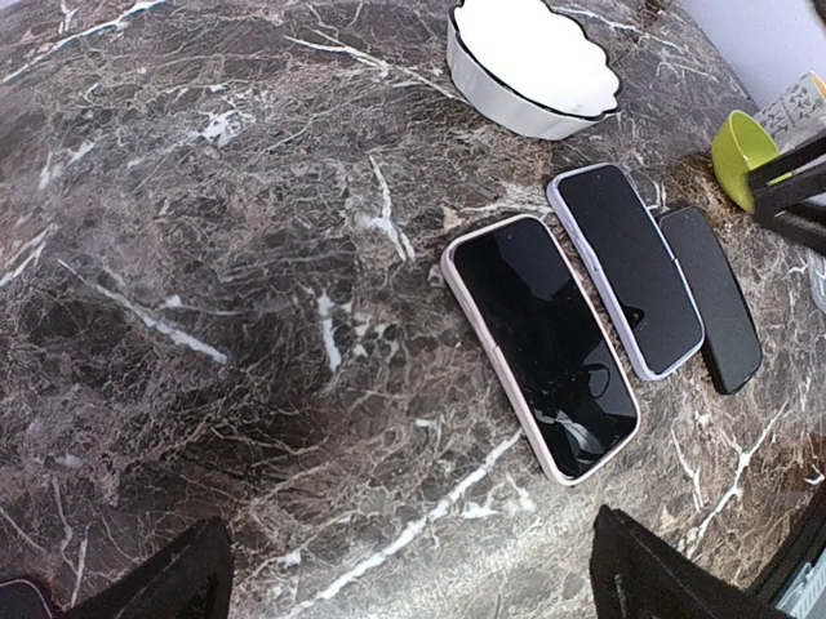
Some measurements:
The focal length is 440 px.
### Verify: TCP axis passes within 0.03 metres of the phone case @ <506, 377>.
nope

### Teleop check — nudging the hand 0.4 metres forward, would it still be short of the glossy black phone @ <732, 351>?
nope

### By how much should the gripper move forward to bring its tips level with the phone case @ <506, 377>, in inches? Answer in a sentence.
Along where the gripper points, the separation between its tips and the phone case @ <506, 377> is 5 inches.

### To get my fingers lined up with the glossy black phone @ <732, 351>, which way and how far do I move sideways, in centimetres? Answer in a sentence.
The arm's lateral step to align the jaws with the glossy black phone @ <732, 351> is 25 centimetres to the right.

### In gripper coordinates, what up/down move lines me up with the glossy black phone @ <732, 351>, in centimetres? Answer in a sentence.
The gripper's vertical error to the glossy black phone @ <732, 351>, expressed in its own frame, is 5 centimetres down.

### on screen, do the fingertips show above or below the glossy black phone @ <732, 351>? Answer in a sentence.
The fingertips appear below the glossy black phone @ <732, 351> in the picture.

